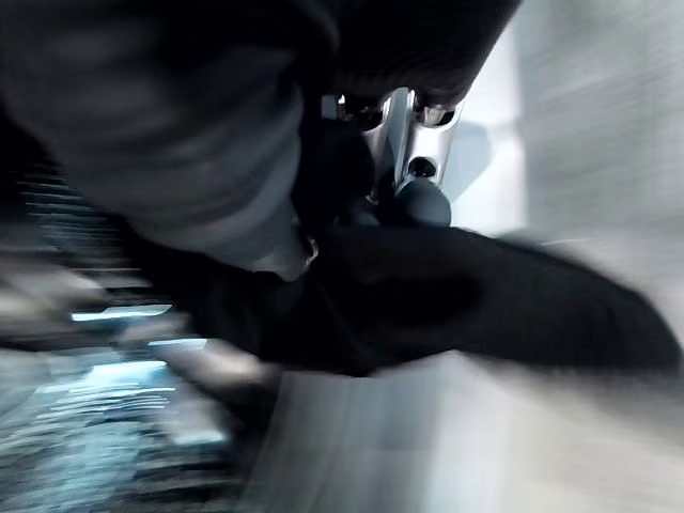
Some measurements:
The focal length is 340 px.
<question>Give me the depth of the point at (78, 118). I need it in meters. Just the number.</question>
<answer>0.044</answer>
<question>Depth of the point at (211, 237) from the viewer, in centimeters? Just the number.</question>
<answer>6.9</answer>
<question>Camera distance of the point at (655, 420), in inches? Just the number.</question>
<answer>5.6</answer>
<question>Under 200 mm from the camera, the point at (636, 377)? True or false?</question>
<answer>True.</answer>
